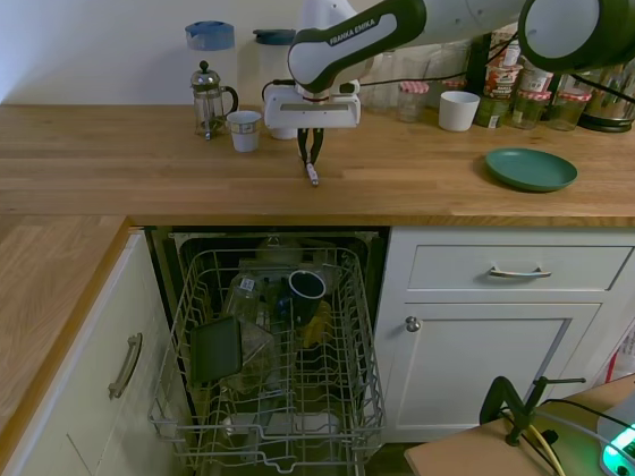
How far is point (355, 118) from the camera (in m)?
0.942
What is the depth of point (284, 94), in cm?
89.4
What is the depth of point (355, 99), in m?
0.906
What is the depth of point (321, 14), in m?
0.779
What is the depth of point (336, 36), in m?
0.672
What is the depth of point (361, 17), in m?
0.637
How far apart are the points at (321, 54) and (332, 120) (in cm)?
24.6
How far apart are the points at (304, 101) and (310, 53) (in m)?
0.198
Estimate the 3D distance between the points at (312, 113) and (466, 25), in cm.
38.7
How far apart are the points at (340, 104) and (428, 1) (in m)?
0.346
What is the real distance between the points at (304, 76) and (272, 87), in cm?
17.8
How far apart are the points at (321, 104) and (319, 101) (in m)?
0.022
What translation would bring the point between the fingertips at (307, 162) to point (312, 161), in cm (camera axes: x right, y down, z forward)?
1.0, 0.0, -1.3
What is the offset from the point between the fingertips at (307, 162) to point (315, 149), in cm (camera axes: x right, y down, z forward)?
1.6, -2.2, -3.4
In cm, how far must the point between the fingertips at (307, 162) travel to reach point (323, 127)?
9.6
